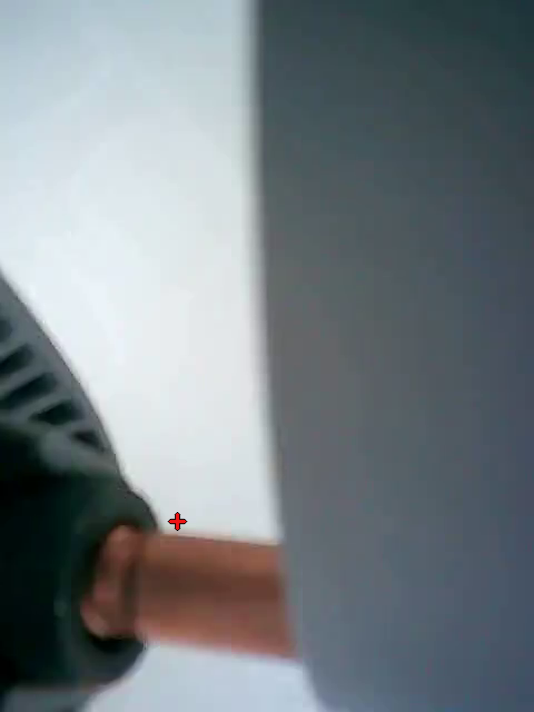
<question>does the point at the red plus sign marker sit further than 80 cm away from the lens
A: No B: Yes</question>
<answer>A</answer>
